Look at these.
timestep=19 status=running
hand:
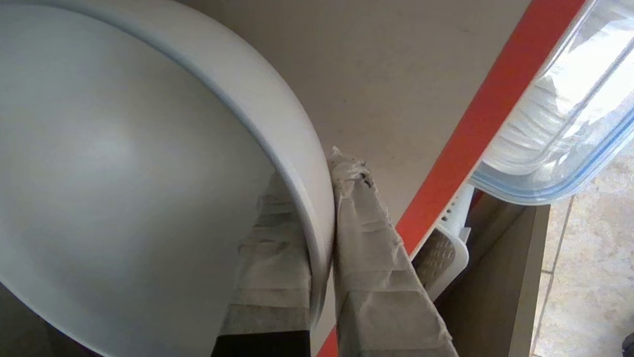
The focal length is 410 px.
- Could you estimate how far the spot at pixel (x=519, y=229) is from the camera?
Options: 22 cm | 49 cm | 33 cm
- 49 cm
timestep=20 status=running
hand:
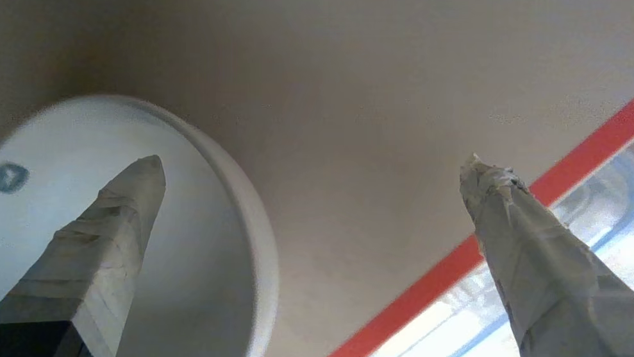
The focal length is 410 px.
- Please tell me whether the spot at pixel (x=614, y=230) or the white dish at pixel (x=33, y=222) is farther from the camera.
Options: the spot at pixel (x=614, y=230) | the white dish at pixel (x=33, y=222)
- the spot at pixel (x=614, y=230)
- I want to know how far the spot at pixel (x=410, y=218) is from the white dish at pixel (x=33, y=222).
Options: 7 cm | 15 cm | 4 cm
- 15 cm
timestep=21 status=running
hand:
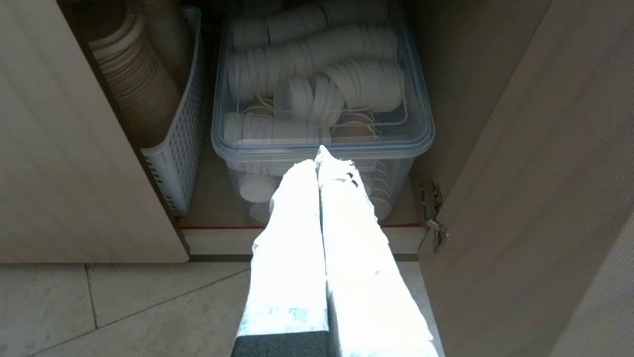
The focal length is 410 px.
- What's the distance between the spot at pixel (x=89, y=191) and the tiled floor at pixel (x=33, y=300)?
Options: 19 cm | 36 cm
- 36 cm
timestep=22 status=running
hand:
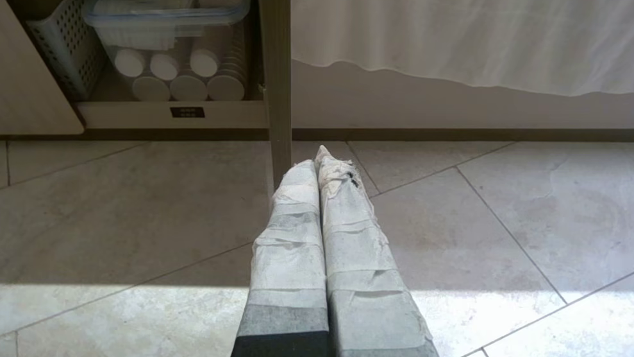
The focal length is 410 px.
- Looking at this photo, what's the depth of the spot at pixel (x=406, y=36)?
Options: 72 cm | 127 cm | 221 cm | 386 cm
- 72 cm
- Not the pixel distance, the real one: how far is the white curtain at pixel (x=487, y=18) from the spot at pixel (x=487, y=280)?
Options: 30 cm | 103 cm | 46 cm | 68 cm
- 46 cm
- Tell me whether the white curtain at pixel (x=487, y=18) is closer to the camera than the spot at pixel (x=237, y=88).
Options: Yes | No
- Yes
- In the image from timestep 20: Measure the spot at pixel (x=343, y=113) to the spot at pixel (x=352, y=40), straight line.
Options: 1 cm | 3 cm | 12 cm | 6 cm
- 3 cm
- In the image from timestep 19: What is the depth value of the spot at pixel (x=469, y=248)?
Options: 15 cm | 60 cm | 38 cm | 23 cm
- 60 cm
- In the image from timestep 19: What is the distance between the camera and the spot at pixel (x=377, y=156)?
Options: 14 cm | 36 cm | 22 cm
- 14 cm
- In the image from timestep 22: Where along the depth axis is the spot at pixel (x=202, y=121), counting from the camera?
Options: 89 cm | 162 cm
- 89 cm
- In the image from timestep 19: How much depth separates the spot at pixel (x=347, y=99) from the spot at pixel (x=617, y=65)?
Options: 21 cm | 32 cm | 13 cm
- 13 cm
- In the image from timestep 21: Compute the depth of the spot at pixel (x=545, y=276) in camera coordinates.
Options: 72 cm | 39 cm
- 39 cm
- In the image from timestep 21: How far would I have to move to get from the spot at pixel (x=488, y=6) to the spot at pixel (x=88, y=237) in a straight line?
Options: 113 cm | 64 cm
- 64 cm
